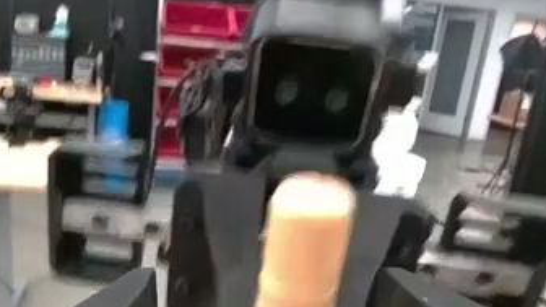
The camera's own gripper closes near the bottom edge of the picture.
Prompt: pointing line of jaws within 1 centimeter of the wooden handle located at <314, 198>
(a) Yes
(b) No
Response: (b)

